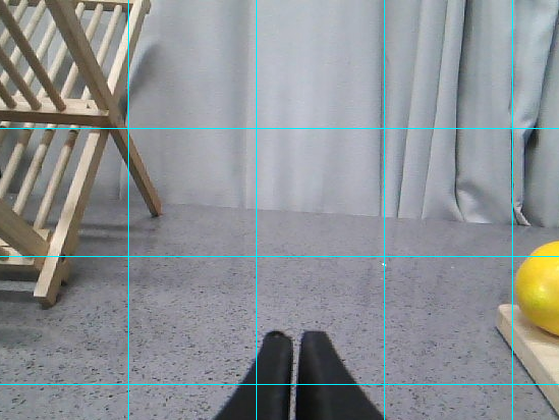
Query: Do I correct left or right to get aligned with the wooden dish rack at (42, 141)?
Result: left
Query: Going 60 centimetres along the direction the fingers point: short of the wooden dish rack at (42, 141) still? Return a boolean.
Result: false
